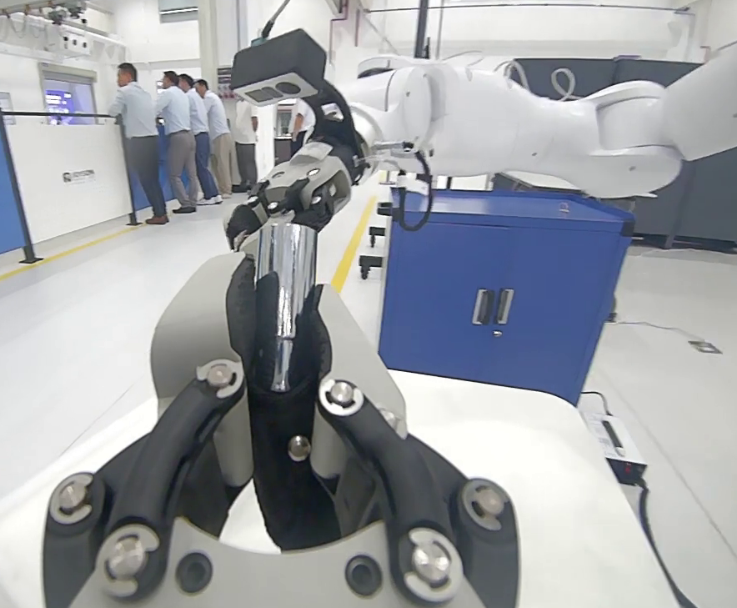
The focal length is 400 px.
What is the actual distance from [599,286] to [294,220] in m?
1.176

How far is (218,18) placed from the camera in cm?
465.1

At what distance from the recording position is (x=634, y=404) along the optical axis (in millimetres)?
1864

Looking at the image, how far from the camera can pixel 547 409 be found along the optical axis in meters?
0.699

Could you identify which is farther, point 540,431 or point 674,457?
point 674,457

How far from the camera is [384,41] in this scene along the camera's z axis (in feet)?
21.483

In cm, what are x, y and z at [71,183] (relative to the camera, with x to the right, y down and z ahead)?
(-255.9, -105.4, 297.1)

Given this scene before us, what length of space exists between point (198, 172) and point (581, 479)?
16.753 ft

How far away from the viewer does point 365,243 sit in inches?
144.45

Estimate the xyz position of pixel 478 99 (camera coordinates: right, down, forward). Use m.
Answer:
(0.106, -0.198, 0.407)

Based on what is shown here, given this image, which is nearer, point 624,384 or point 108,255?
point 624,384

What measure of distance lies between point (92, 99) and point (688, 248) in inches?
306.36

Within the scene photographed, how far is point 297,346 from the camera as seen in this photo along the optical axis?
115mm

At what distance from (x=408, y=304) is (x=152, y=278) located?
6.945 ft

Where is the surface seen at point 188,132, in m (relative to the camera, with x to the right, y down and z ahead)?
(-1.970, -1.929, 4.085)

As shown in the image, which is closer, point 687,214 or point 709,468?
point 709,468

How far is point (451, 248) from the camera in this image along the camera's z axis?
1.201 metres

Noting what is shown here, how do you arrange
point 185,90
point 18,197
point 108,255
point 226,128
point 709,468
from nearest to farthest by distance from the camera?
point 709,468 < point 18,197 < point 108,255 < point 185,90 < point 226,128

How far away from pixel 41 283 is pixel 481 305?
2.858 m

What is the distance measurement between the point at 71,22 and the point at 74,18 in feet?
0.274

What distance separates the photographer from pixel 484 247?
120.0 centimetres

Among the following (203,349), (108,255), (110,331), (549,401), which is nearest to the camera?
(203,349)

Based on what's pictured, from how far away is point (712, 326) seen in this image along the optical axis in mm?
2641
